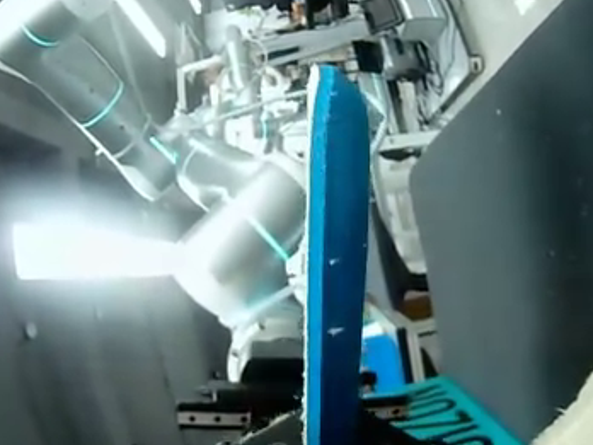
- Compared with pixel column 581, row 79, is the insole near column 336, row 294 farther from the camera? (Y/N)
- N
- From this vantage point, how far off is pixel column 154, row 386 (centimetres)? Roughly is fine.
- It's about 406cm away.
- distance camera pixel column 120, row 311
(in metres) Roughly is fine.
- Looks like 3.76m.
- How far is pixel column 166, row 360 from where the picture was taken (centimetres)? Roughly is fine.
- 457cm from the camera.
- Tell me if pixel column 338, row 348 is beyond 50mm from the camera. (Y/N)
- Y
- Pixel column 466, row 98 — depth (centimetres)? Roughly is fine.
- Approximately 174cm.
